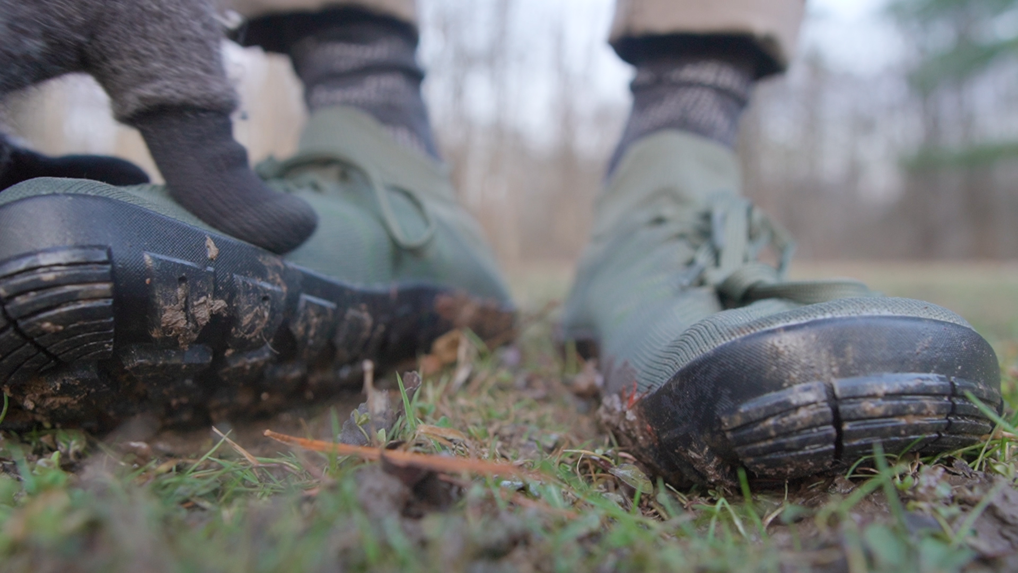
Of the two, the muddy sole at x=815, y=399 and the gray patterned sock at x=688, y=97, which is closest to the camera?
The muddy sole is closer.
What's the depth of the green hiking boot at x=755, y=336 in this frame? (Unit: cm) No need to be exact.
About 22 cm.
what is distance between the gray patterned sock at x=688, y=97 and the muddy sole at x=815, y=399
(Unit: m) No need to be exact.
Somewhere around 0.25 m.
